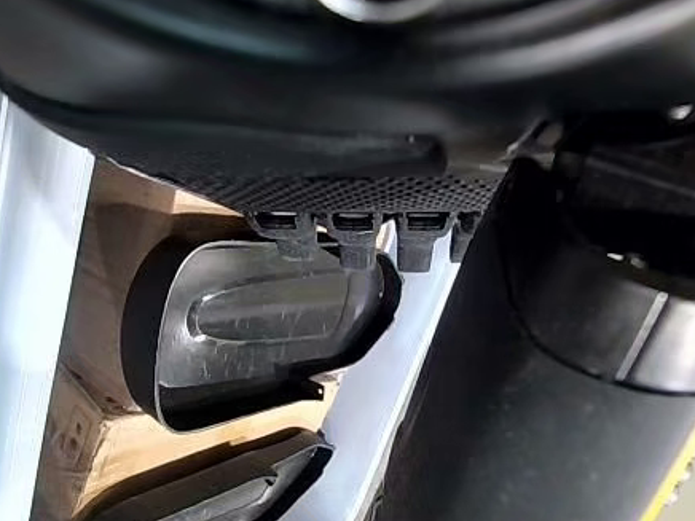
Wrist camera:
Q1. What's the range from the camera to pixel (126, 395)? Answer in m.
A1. Around 0.342 m.

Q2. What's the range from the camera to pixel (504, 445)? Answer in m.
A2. Around 0.063 m.

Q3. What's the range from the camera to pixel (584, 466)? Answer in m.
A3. Around 0.060 m.

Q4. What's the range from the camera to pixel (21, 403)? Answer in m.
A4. Around 0.224 m.

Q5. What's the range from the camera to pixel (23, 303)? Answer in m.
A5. Around 0.213 m.

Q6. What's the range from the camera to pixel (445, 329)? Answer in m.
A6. Around 0.070 m.

